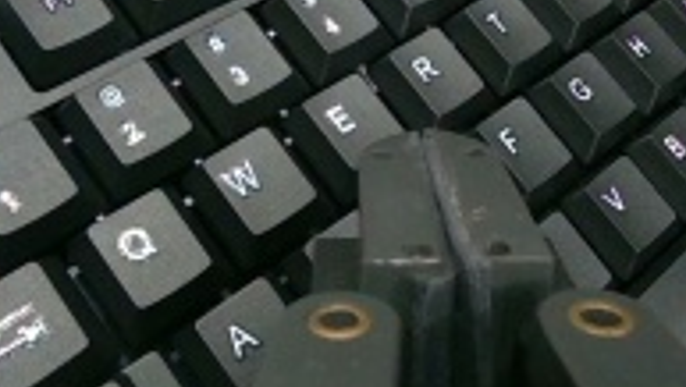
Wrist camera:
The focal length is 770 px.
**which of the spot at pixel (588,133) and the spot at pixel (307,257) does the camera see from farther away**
spot at pixel (588,133)

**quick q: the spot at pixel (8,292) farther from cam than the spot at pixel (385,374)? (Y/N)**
Y.

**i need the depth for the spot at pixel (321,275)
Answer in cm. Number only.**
8.8

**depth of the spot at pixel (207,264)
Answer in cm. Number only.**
11.0

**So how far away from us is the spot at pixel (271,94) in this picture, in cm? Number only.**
12.3

